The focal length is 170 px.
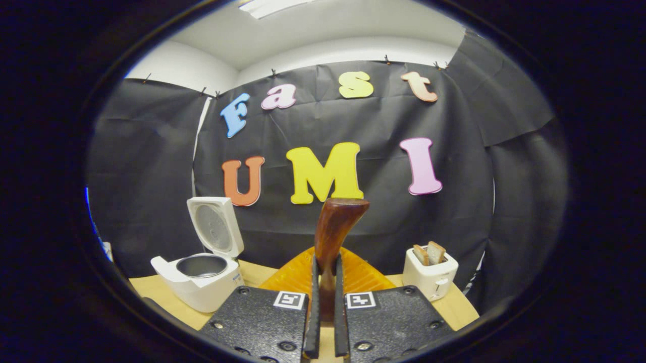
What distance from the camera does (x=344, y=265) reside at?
107 mm

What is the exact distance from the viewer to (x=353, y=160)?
0.537 metres

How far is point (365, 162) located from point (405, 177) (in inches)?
6.08

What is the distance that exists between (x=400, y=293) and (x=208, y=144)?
2.608 feet

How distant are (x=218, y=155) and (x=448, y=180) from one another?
3.077ft

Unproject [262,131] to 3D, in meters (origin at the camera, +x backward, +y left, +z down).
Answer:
(-0.575, 0.243, -0.240)

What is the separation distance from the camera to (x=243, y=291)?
0.062 metres

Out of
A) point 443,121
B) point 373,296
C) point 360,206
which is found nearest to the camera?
point 373,296

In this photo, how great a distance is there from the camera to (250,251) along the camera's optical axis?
542mm

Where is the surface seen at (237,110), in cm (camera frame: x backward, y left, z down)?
(-57.5, 38.7, -37.6)

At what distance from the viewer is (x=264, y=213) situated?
0.567 meters

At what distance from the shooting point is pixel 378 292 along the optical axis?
0.217 ft

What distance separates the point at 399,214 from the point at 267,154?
1.776 ft

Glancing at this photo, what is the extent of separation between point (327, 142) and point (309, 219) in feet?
1.076

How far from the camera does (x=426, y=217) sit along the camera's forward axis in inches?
19.52

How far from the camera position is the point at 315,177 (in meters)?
0.559

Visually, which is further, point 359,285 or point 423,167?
point 423,167

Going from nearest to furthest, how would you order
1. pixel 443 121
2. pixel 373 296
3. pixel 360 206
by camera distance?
pixel 373 296 < pixel 360 206 < pixel 443 121

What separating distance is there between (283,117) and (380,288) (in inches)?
25.82

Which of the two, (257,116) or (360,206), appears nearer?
(360,206)

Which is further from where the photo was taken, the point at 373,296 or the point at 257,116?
the point at 257,116

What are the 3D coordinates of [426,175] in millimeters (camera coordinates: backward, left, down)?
(-494, -365, -38)

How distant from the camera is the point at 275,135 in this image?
1.894 feet
